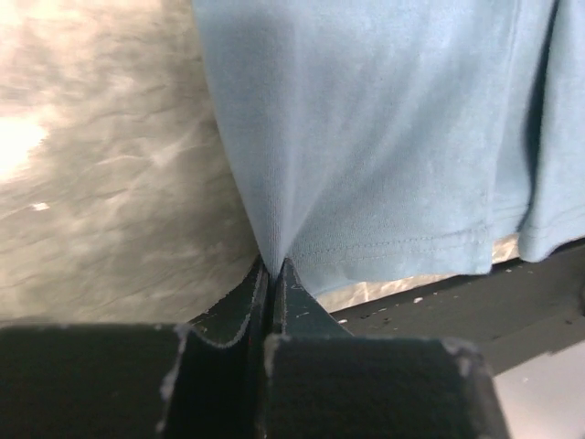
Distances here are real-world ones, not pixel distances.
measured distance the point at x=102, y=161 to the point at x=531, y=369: 39.6 centimetres
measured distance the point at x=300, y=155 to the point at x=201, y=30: 5.4 centimetres
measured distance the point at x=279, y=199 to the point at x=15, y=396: 11.2 centimetres
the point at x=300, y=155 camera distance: 13.8 centimetres
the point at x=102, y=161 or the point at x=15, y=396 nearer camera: The point at x=15, y=396
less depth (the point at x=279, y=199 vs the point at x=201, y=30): The point at x=201, y=30
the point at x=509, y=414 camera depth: 35.9 centimetres
